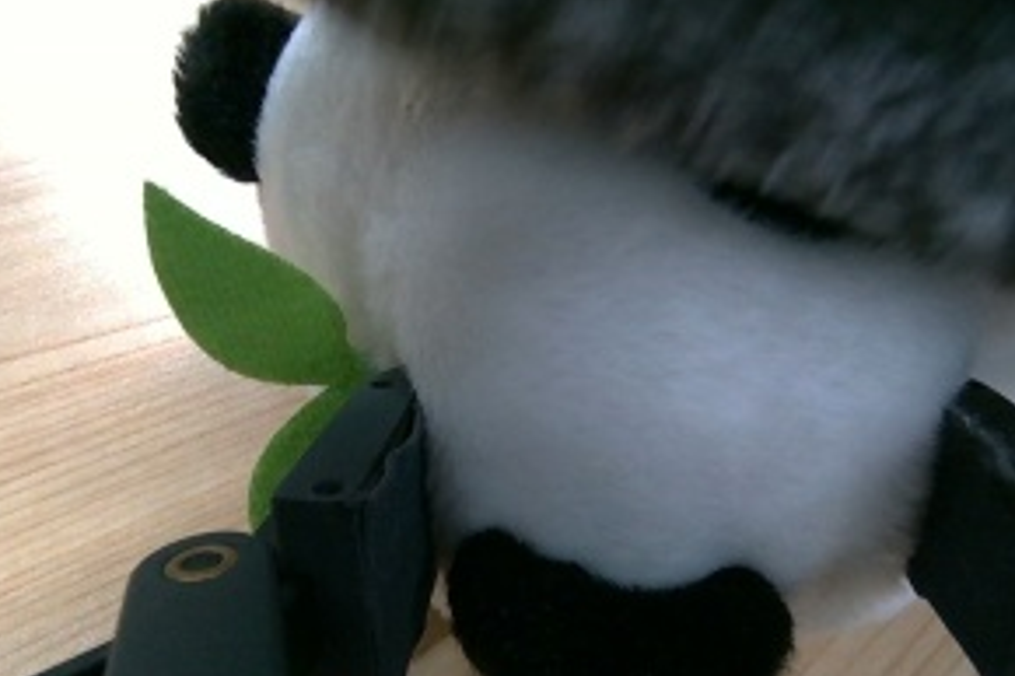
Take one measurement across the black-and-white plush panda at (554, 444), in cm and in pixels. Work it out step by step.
Physical size ≈ 5.5 cm
Edge pixels: (468, 653), (667, 171)
Apparent size = √((667 - 468)² + (653 - 171)²) = 521 px
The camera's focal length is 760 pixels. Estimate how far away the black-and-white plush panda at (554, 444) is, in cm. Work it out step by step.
Distance from the camera = focal length · physical size / apparent size = 760 · 5.5 / 521 = 8.0 cm
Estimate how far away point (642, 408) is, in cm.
8.6
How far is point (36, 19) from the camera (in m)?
0.220
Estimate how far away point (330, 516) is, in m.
0.068
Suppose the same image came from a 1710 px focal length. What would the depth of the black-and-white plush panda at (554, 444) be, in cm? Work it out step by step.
Distance from the camera = focal length · physical size / apparent size = 1710 · 5.5 / 521 = 18.1 cm
